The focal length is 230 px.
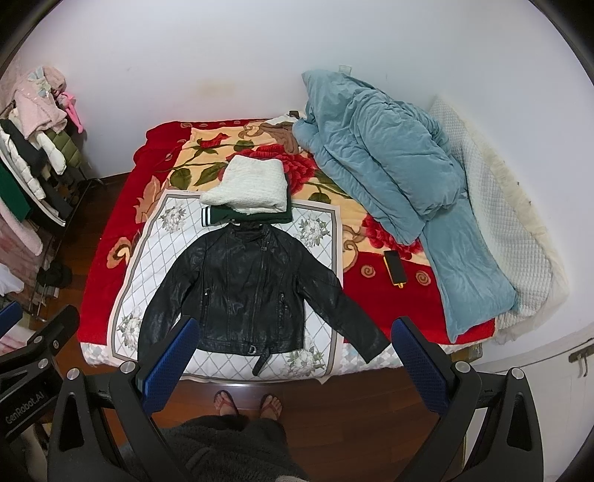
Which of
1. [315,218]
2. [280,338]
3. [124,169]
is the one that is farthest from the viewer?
[124,169]

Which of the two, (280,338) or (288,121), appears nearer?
(280,338)

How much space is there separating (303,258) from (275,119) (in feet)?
3.301

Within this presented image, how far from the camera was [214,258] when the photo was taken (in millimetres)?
802

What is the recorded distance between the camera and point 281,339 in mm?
678

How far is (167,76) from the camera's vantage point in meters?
0.922

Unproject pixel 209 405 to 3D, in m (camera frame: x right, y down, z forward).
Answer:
(-0.434, 0.773, 0.898)

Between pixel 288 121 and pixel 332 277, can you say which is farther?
pixel 288 121

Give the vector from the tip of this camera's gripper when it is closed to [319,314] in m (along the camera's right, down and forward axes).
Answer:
(0.079, 0.175, 0.616)

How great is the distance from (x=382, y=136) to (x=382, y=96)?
1.066 feet

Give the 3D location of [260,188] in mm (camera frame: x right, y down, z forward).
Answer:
(-132, -235, 817)

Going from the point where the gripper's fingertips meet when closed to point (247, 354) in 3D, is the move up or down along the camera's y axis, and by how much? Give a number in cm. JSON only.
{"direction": "down", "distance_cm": 28.3}

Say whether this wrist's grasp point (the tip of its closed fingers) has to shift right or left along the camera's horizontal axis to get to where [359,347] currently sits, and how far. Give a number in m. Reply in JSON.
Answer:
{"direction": "right", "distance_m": 0.211}

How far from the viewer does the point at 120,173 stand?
149.2 centimetres

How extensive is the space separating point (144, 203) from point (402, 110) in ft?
4.320

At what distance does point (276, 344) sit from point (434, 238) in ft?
2.712

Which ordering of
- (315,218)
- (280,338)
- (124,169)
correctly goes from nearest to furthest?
(280,338)
(315,218)
(124,169)

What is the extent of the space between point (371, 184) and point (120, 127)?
175.8 centimetres

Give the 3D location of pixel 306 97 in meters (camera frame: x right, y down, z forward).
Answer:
(0.068, -0.997, 1.223)

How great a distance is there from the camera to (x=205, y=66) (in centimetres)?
93.7

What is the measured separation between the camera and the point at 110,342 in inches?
22.73

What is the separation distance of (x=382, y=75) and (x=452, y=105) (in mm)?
507

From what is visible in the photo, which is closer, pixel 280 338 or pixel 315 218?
pixel 280 338

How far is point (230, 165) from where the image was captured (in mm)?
878

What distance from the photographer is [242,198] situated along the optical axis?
2.618 feet

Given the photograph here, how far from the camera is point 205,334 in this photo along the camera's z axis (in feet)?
2.151

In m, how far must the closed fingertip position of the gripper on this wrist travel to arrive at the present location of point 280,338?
0.600
